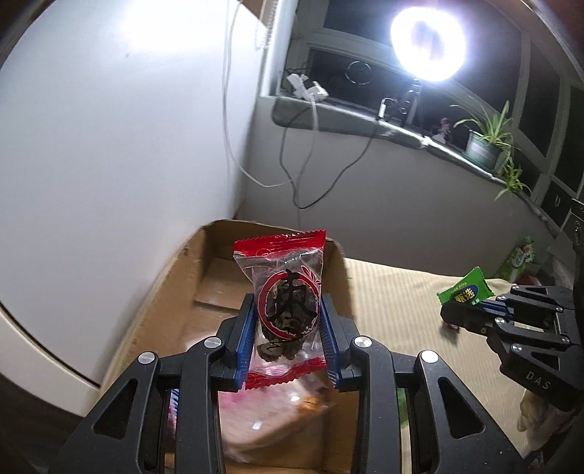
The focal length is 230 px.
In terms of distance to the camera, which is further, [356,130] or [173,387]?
[356,130]

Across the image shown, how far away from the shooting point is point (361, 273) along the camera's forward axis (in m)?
0.325

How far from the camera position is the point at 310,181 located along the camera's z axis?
0.620m

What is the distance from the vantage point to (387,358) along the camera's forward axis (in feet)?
0.221

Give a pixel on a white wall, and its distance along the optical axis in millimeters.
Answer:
(109, 146), 130 millimeters

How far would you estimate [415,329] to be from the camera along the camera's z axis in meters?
0.255

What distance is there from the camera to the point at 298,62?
0.951m

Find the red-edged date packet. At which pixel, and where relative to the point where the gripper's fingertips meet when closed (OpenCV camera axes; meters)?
(283, 303), offset (-0.002, -0.006, -0.029)

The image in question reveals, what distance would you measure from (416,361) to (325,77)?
144.0cm

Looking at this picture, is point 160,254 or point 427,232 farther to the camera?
point 427,232

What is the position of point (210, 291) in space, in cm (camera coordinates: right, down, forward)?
(-9.0, 5.8, 25.0)

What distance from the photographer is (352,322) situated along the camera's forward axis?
0.094 metres

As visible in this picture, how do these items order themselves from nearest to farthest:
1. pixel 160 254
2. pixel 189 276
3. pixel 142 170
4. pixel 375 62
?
pixel 142 170 → pixel 189 276 → pixel 160 254 → pixel 375 62

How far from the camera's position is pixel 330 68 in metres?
1.012

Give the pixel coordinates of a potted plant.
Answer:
(485,142)

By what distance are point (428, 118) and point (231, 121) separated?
1257 millimetres

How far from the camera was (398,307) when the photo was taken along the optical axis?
283mm

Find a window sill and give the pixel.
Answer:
(364, 117)

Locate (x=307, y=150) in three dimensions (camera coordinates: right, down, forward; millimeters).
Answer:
(55, -246, 564)

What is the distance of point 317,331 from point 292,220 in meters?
0.609

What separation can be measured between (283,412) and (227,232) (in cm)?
21.3

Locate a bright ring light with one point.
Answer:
(426, 44)
